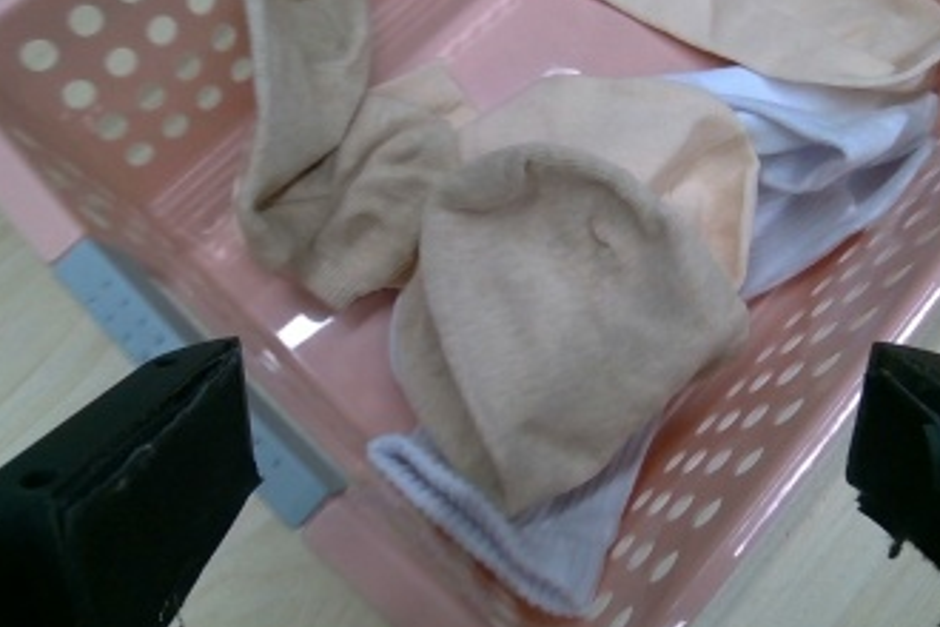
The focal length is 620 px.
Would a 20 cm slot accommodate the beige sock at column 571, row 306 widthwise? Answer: Yep
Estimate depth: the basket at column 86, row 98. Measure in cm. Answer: 17.7
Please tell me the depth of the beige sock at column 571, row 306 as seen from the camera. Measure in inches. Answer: 6.7
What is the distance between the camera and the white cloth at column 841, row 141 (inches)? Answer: 7.2
